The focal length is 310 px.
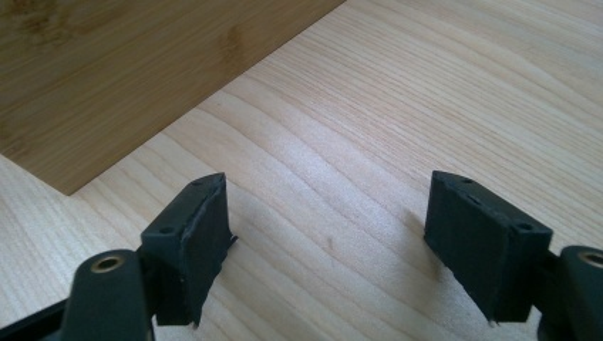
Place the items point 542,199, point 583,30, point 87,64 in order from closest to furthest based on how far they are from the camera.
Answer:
1. point 87,64
2. point 542,199
3. point 583,30

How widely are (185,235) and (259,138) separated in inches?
2.71

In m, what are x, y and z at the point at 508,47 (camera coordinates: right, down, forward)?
(0.103, -0.061, 0.152)

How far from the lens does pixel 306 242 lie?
103 millimetres

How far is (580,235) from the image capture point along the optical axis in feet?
0.342

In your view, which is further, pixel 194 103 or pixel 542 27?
pixel 542 27

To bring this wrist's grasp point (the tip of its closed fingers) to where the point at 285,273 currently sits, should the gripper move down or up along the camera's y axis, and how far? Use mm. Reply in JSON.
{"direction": "down", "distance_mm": 26}

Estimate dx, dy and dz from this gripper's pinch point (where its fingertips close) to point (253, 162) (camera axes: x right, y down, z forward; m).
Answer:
(-0.027, -0.010, 0.007)

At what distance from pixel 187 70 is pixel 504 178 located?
0.417 ft

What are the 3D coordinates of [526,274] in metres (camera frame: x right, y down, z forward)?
(0.045, 0.021, 0.062)

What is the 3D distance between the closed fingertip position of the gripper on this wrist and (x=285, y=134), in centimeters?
2.9

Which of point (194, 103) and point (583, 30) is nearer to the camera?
point (194, 103)

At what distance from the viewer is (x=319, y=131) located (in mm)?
126

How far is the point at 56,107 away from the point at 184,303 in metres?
0.073

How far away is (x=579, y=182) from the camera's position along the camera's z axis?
114mm

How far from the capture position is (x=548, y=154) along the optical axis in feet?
0.395

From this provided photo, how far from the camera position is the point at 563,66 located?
145 millimetres

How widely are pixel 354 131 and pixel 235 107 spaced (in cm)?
5.2

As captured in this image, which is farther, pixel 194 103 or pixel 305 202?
pixel 194 103

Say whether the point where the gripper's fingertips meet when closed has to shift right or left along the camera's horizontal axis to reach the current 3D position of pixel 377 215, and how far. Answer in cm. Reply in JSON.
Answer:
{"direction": "right", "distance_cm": 1.8}

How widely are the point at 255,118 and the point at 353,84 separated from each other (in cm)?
4.7

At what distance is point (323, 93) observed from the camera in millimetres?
137

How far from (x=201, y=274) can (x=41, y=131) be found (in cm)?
6.9

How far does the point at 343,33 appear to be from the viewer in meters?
0.158

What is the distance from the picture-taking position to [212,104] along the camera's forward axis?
0.134m

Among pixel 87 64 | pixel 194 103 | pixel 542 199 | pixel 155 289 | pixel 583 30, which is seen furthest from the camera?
pixel 583 30

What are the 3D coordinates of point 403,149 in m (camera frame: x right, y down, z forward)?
(0.040, -0.008, 0.122)
